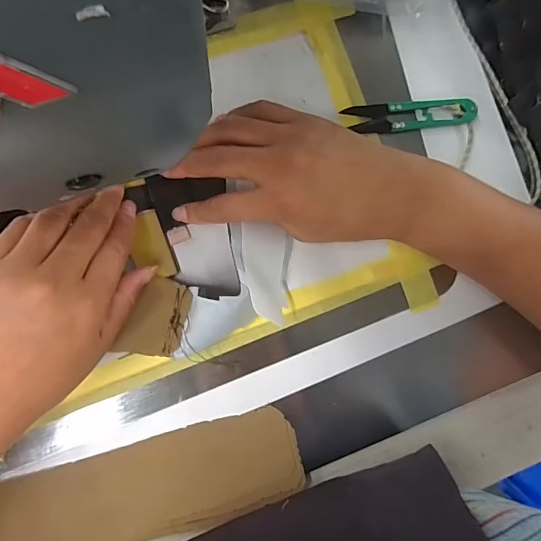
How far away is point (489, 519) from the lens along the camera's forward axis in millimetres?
205

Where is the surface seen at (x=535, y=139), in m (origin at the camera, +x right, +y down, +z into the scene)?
(0.208, -0.103, 0.322)

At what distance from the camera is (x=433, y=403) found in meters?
0.43

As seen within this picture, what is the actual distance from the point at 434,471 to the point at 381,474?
1.19 inches

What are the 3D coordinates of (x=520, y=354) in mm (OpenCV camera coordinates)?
(223, 75, 367)

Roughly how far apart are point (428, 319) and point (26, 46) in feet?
0.97

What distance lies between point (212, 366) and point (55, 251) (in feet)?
0.42

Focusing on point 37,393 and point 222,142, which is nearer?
point 37,393

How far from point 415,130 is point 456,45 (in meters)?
0.08

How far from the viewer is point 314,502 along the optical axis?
0.25 m

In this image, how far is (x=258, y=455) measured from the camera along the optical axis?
29.0 cm

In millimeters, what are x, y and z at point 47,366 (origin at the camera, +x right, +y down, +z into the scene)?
(-118, 51, 217)

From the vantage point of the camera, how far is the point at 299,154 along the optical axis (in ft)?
0.82

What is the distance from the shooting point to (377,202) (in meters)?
0.25

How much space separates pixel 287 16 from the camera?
317 millimetres

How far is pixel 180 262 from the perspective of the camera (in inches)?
11.68

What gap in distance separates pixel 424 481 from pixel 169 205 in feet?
0.78

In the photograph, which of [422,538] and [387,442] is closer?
[422,538]

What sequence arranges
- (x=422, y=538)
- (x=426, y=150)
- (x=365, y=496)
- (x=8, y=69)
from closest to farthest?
1. (x=8, y=69)
2. (x=422, y=538)
3. (x=365, y=496)
4. (x=426, y=150)

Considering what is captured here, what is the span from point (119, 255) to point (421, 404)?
347 mm

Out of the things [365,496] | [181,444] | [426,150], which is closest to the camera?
[365,496]

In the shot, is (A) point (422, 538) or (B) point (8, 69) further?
(A) point (422, 538)

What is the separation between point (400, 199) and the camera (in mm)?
253
